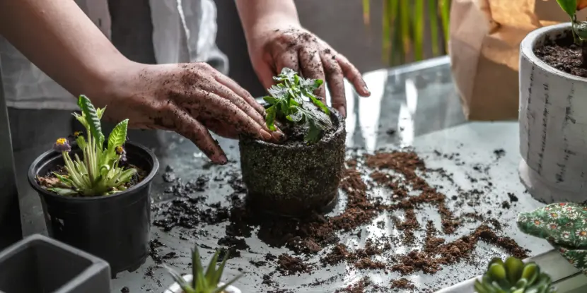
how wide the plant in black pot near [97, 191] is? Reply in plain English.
The span of the plant in black pot near [97, 191] from edge to edge is 107 millimetres.
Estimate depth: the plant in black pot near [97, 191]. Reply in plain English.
Along the camera's viewing axis, the plant in black pot near [97, 191] is 872 millimetres out.
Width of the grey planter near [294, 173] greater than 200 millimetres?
No
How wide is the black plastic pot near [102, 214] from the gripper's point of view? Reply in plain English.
The black plastic pot near [102, 214] is roughly 120 millimetres across.
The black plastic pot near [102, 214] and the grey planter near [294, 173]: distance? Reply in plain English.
Straight-line distance, the black plastic pot near [102, 214] to the grey planter near [294, 173]: 198 millimetres.
